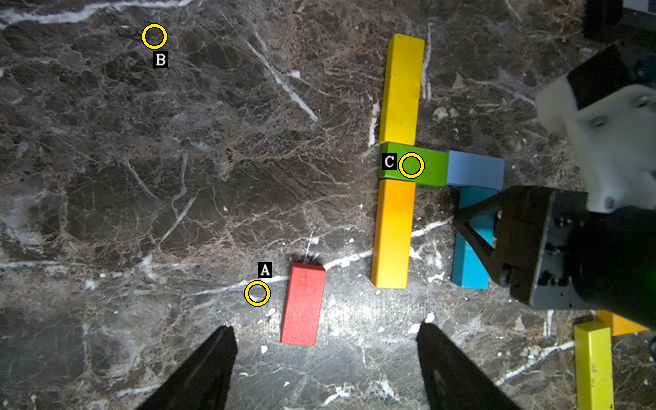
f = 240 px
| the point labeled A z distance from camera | 20.8 centimetres. |
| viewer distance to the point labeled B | 18.7 centimetres. |
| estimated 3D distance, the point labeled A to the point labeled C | 17.3 centimetres. |
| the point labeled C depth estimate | 21.4 centimetres. |
